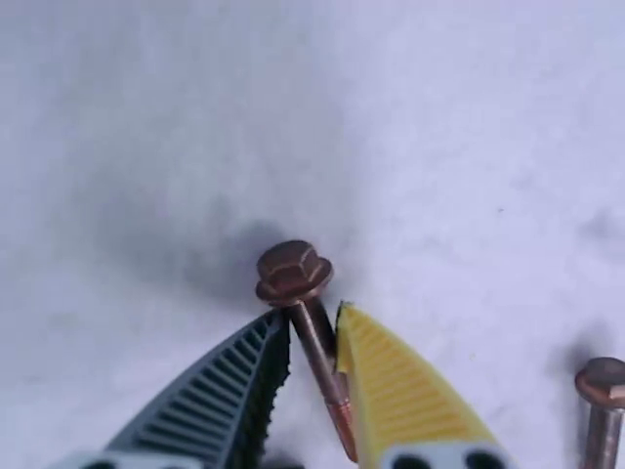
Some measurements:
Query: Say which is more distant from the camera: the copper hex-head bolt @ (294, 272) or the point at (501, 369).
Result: The point at (501, 369).
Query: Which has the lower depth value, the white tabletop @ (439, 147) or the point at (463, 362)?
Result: The white tabletop @ (439, 147).
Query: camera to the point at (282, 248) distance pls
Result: 11.8 cm.
